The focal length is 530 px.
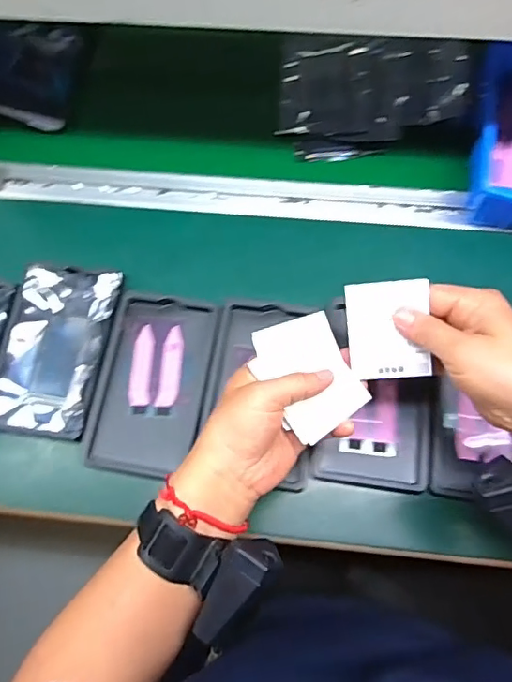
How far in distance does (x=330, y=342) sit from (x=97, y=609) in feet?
0.783

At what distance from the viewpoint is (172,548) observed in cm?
33.5

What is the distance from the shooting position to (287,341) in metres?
0.391

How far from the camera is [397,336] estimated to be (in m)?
0.375

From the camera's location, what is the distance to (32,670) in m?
0.336

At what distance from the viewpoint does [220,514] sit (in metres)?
0.346

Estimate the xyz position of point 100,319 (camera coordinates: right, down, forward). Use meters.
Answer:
(-0.142, -0.019, 0.482)

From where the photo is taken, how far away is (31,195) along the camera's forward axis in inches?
21.42

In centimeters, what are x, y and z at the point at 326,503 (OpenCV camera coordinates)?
(6.8, 15.7, 50.9)

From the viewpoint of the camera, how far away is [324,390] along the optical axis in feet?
1.242

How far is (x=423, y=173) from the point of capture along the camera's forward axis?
21.08 inches

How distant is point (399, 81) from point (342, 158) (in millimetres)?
97

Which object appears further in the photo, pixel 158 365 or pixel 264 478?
pixel 158 365

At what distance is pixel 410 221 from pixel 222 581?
370mm

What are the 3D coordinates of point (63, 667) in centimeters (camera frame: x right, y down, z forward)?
(-12.1, 20.5, 33.2)

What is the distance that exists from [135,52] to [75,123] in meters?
0.095

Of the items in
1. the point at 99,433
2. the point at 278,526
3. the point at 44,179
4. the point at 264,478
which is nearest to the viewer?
the point at 264,478

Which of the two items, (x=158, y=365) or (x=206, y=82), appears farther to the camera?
(x=206, y=82)

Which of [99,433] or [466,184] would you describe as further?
[466,184]

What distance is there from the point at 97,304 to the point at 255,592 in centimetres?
28.8

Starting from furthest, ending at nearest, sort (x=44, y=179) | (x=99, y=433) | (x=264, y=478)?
1. (x=44, y=179)
2. (x=99, y=433)
3. (x=264, y=478)

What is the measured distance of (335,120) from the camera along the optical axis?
53.6 centimetres

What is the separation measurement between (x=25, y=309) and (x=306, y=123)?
0.332 metres
